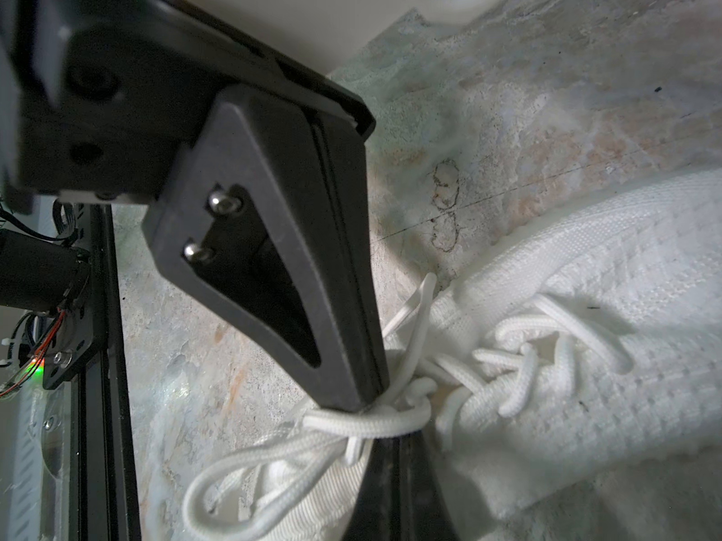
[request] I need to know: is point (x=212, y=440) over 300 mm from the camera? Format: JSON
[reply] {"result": false}
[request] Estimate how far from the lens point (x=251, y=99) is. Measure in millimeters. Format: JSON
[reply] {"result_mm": 72}
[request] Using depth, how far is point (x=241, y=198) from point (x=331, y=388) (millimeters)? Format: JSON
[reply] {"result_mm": 53}
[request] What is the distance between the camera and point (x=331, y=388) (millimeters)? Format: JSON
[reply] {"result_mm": 85}
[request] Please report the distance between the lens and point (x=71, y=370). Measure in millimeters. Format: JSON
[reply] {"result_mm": 300}
